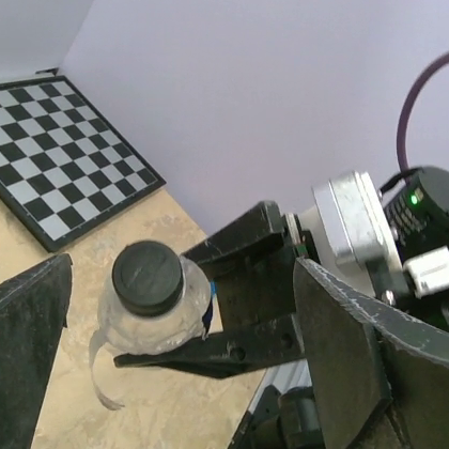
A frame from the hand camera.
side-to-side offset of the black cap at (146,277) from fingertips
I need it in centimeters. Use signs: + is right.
-1.6
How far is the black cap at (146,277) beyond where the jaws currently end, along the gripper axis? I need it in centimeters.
1.0
